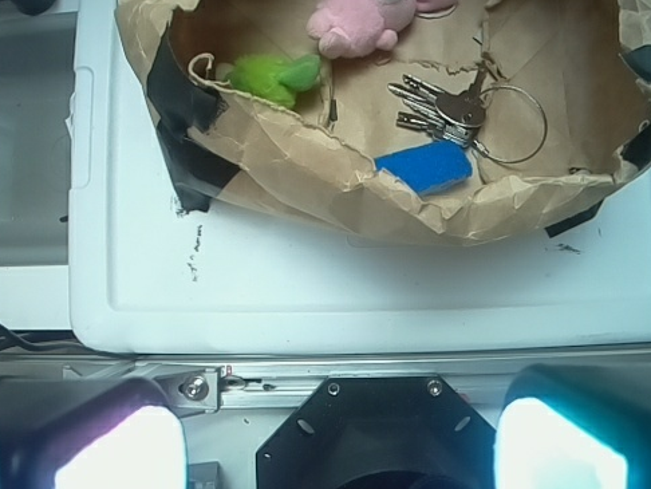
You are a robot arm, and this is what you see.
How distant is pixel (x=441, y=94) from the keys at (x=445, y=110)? Around 1.3 centimetres
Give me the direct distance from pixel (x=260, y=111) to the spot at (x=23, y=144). Around 31.9 centimetres
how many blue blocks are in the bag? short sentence There is one blue block in the bag.
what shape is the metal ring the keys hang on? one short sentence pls The ring is round, like a circle.
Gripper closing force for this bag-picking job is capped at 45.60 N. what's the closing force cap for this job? 45.60 N
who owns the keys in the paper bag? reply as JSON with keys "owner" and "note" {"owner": null, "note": "can't tell who owns the keys from the photo"}
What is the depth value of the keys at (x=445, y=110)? Around 28.4 centimetres
